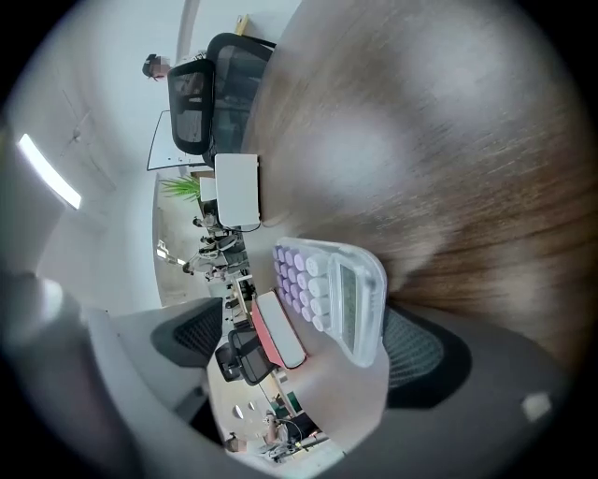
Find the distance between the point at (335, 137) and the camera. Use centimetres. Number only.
10.6

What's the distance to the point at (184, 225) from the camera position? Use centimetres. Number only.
433.9

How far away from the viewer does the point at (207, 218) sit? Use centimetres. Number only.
336.1

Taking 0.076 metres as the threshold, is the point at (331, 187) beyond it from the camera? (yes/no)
Yes.

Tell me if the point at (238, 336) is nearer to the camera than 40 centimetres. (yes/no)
No.

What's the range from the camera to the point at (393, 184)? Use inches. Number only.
3.1

